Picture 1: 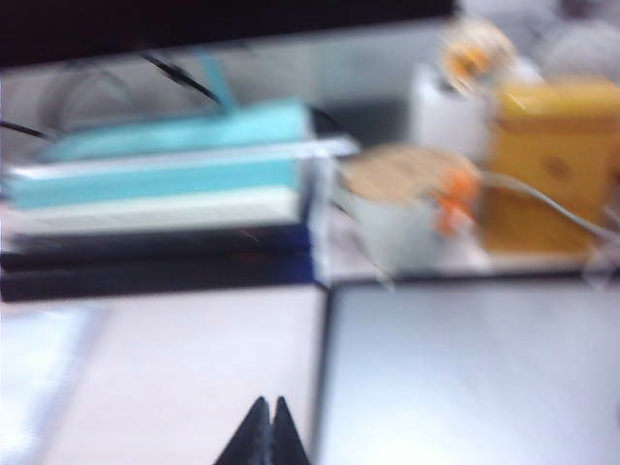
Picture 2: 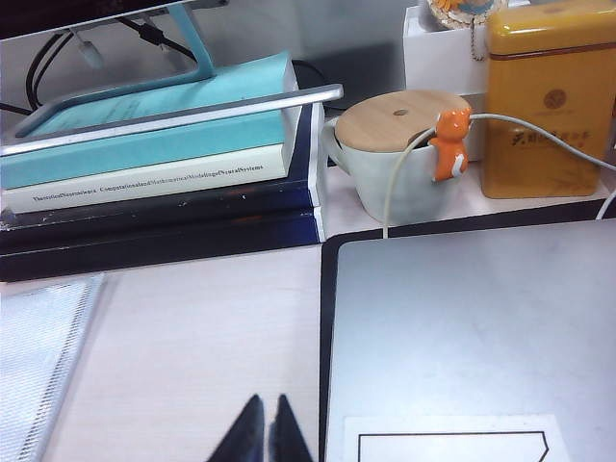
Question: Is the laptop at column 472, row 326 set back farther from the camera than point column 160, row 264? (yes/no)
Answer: no

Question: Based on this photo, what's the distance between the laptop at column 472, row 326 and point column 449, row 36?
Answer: 24.4 cm

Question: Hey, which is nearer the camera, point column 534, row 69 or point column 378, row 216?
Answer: point column 534, row 69

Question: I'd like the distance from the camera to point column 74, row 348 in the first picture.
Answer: 32.8 cm

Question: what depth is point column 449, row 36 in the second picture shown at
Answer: 35.6 cm

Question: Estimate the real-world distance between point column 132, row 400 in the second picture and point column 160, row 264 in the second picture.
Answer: 13.4 cm

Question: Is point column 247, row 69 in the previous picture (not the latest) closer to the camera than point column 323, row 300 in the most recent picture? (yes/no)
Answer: no

